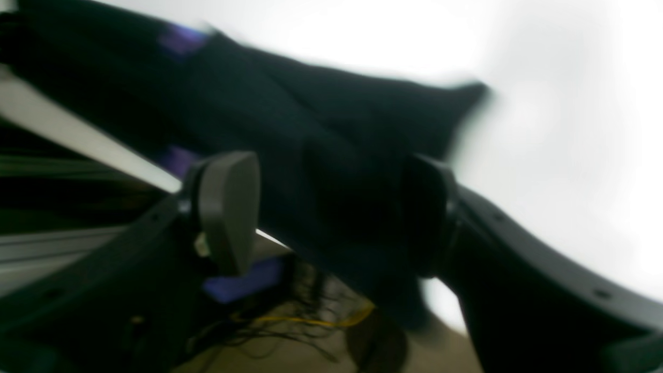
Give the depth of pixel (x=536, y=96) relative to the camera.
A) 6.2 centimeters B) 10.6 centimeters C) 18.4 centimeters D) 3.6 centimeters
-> C
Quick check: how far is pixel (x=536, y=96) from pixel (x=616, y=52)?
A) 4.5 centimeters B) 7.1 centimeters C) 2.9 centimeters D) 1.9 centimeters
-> A
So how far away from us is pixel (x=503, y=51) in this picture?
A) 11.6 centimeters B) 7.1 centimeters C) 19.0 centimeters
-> C
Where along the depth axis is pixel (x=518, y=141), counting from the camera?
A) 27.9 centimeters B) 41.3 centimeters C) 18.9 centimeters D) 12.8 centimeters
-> C
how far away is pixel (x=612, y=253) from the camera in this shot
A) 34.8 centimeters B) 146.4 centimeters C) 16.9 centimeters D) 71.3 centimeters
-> C
